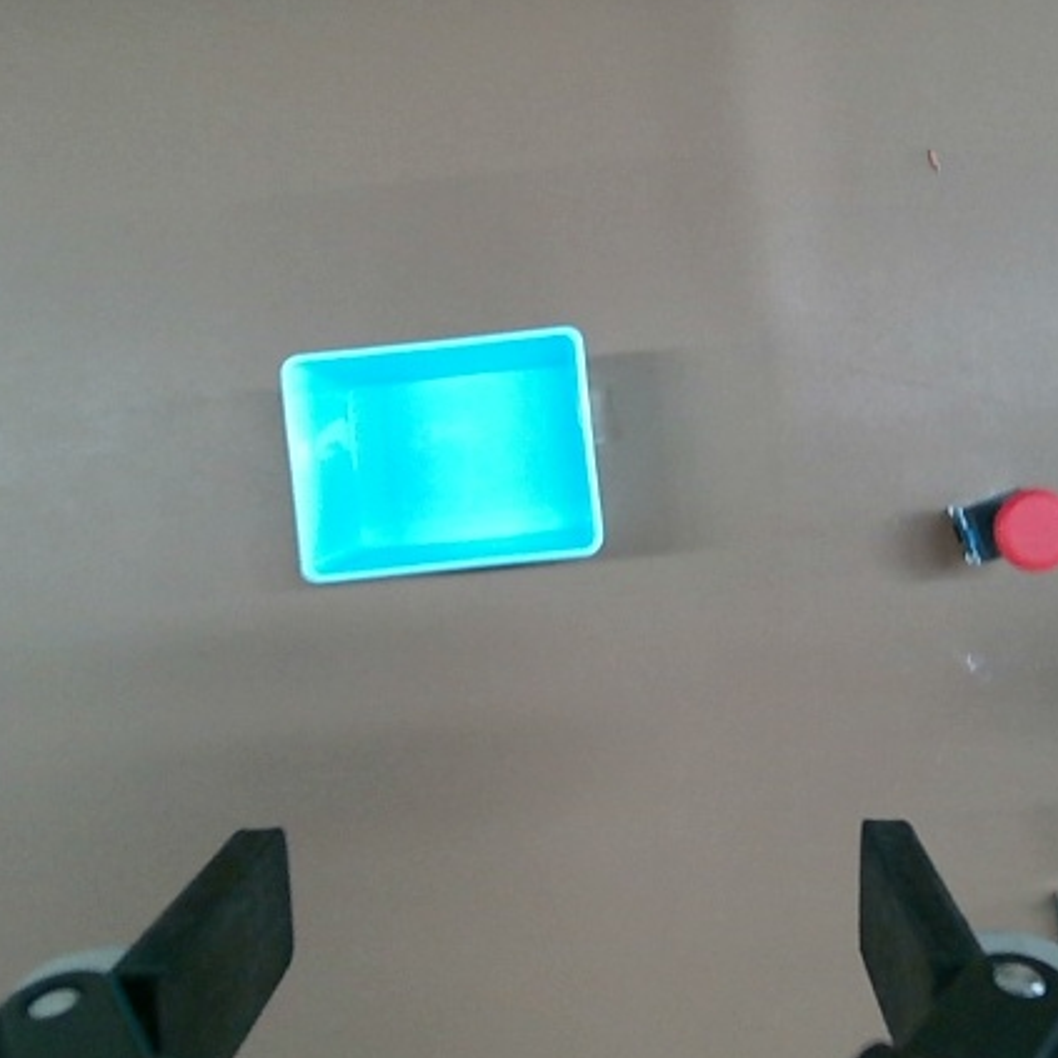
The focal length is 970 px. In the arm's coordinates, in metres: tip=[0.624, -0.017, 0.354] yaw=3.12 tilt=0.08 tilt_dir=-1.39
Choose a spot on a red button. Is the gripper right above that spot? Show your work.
Red button: pixel (1036, 526)
Where the gripper would land: (633, 587)
Gap right in the picture: about 0.190 m
Gap up in the picture: about 0.035 m
Picture right, in the arm's axes = (cos(yaw), sin(yaw)) = (cos(3.12), sin(3.12)) = (-1.000, 0.022)
Picture up, in the arm's axes = (-sin(yaw), cos(yaw)) = (-0.022, -1.000)
Move = gap right * picture right + gap up * picture up = 0.190 * (-1.000, 0.022) + 0.035 * (-0.022, -1.000) = (-0.191, -0.031) m
New position = tip + move = (0.624, -0.017) + (-0.191, -0.031) = (0.433, -0.048) m
Length of the move = sqrt((-0.191)^2 + (-0.031)^2) = 0.193 m
Lined up (within 0.02 m)? 0.193 >= 0.02, so no
